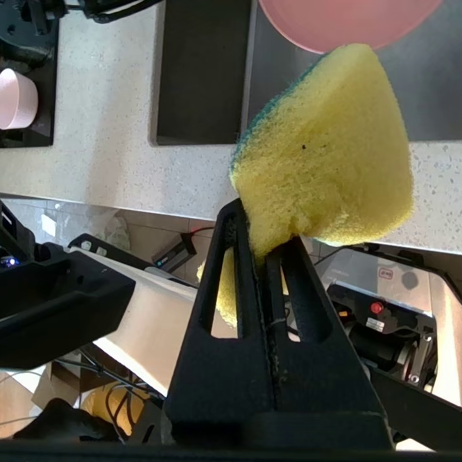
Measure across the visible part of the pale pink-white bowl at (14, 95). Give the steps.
Physical size ≈ 11.4 cm
Edge pixels: (13, 129), (16, 72)
Size in pixels = √((16 - 13)² + (129 - 72)²) = 57 px
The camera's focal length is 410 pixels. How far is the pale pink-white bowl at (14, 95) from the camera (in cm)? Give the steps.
Distance = focal length × physical size / size in pixels = 410 × 11.4 / 57 = 82.0 cm
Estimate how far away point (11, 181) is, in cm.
96.3
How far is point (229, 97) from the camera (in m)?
0.764
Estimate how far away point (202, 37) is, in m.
0.697
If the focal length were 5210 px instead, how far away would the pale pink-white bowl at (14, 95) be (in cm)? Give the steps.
Distance = focal length × physical size / size in pixels = 5210 × 11.4 / 57 = 1042.0 cm
